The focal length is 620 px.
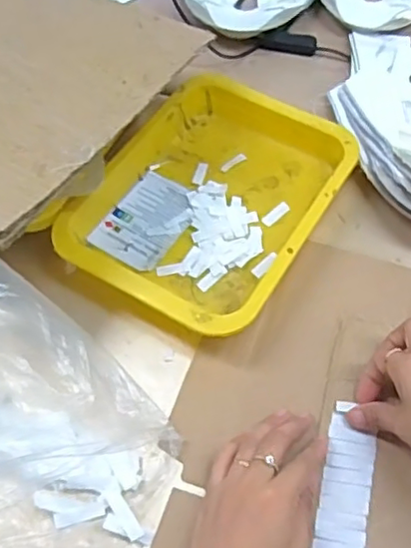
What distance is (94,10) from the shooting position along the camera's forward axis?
2.017ft

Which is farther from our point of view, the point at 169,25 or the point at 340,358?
the point at 169,25

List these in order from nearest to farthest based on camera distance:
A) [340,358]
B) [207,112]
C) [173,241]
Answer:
[340,358], [173,241], [207,112]

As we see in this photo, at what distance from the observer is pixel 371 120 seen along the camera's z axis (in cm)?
61.2

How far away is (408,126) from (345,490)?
359 millimetres

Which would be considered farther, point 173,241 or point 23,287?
point 173,241

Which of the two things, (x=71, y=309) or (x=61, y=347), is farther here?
(x=71, y=309)

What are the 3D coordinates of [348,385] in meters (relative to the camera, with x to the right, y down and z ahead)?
(0.116, 0.090, 0.498)

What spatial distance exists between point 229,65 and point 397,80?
0.19m

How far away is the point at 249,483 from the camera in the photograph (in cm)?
42.8

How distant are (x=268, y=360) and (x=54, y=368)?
0.17 meters

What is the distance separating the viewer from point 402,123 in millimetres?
612

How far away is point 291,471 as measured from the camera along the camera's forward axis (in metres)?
0.43

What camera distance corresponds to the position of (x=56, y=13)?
2.006 ft

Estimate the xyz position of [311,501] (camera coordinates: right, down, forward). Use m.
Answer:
(0.076, 0.161, 0.443)

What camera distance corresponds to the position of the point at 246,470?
0.44 meters

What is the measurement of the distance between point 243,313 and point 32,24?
0.35 metres

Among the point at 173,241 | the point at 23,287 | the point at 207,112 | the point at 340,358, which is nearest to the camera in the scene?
the point at 23,287

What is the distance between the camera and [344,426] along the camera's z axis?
48.1cm

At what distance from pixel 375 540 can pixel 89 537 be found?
0.20 meters

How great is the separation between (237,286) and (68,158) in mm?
181

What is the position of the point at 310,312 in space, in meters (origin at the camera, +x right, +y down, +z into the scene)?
(0.091, 0.034, 0.534)

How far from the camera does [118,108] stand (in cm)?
51.7
